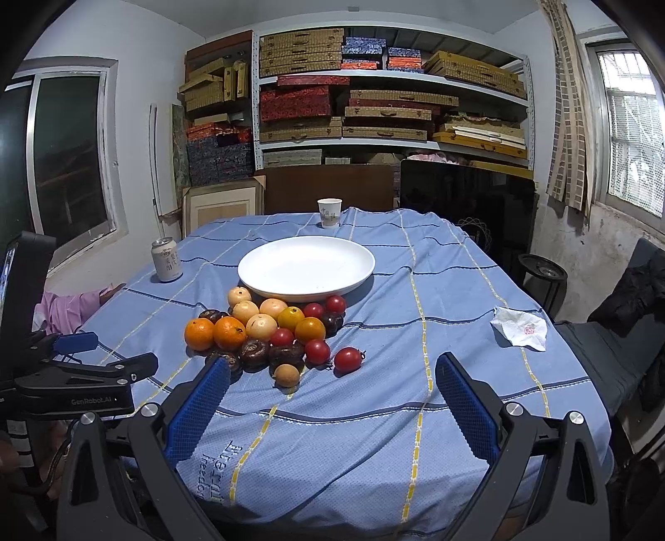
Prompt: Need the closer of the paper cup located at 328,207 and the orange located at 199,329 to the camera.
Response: The orange

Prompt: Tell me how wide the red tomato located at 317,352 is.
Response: Around 2.9 cm

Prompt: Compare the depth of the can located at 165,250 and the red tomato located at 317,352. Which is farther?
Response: The can

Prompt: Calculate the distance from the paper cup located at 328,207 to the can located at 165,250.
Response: Around 46.3 cm

